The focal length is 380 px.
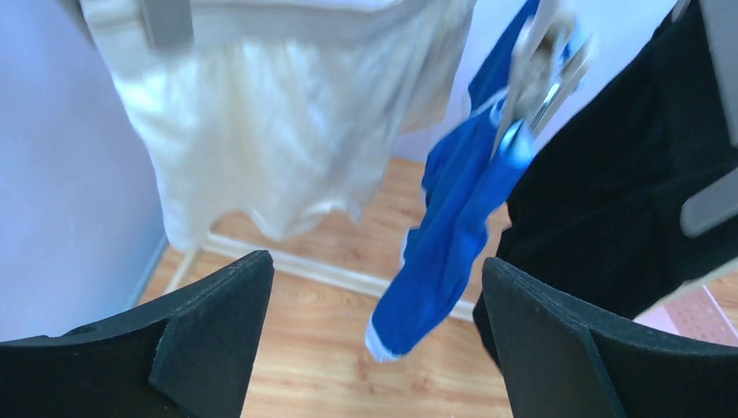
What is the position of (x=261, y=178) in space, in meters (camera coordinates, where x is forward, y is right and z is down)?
(0.336, -0.102, -0.030)

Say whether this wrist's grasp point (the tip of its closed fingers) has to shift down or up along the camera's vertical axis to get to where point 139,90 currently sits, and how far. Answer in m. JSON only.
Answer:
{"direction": "up", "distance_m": 0.082}

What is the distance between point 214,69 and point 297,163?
0.370 feet

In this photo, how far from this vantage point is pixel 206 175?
0.958 feet

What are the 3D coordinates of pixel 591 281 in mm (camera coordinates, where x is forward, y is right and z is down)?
(273, 158, 50)

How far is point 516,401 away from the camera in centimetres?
11.1

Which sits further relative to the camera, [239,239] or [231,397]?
[239,239]

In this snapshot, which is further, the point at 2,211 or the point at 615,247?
the point at 2,211

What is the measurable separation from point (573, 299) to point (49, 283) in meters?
0.500

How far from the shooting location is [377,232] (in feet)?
2.155

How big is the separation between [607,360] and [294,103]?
0.252 m

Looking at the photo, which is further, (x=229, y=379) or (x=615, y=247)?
(x=615, y=247)

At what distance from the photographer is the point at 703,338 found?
611mm

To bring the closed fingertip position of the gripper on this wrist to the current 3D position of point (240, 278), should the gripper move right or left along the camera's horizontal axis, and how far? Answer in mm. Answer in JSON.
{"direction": "left", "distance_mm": 41}

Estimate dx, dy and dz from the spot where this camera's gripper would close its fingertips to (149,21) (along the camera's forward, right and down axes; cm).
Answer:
(1.3, -9.8, -10.2)

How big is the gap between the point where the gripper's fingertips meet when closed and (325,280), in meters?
0.443

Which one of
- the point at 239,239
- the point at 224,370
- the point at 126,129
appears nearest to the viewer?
the point at 224,370

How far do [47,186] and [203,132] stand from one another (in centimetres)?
24.1

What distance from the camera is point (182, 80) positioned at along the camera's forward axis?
0.682 ft

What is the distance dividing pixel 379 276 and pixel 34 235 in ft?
1.406

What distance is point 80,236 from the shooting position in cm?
42.6

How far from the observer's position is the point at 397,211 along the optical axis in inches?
27.21

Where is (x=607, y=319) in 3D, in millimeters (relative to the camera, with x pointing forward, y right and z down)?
(83, 52, 24)

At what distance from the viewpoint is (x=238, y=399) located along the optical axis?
115mm

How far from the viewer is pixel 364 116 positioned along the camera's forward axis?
31.6 cm

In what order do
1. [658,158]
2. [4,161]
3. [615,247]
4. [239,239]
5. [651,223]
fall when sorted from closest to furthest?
[651,223]
[615,247]
[658,158]
[4,161]
[239,239]

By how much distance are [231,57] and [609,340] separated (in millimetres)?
235
